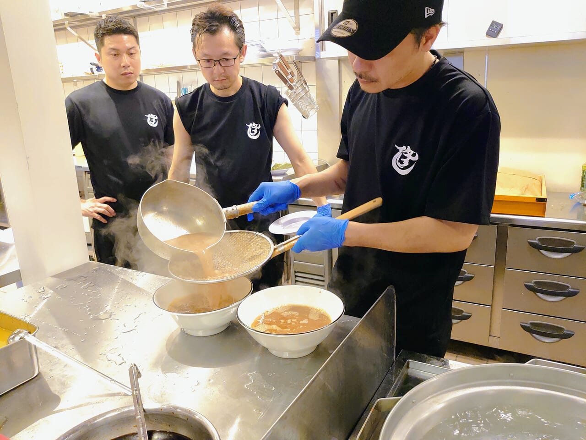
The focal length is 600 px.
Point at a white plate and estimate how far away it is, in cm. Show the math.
Pixel: (290, 222)
Edge pixels: (270, 231), (316, 211)
Apparent span = √((316 − 270)² + (231 − 211)²) = 50 px
Physical span ≈ 11.6 cm
Distance = focal length × physical span ÷ apparent span = 600 × 11.6 ÷ 50 = 139.2 cm
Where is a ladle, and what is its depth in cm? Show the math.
Pixel: (63, 356)
Edge pixels: (13, 332), (131, 391)
Apparent span = √((131 − 13)² + (391 − 332)²) = 132 px
Physical span ≈ 23.4 cm
Distance = focal length × physical span ÷ apparent span = 600 × 23.4 ÷ 132 = 106.4 cm
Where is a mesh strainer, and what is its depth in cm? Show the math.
Pixel: (241, 253)
Edge pixels: (172, 274), (381, 202)
Apparent span = √((381 − 172)² + (274 − 202)²) = 221 px
Physical span ≈ 45.7 cm
Distance = focal length × physical span ÷ apparent span = 600 × 45.7 ÷ 221 = 124.1 cm
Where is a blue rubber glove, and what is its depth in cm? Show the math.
Pixel: (320, 234)
Edge pixels: (293, 246), (347, 226)
Apparent span = √((347 − 293)² + (246 − 226)²) = 58 px
Physical span ≈ 12.0 cm
Distance = focal length × physical span ÷ apparent span = 600 × 12.0 ÷ 58 = 124.1 cm
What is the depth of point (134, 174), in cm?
206.2
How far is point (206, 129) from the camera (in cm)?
193.8
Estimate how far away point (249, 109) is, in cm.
193.7
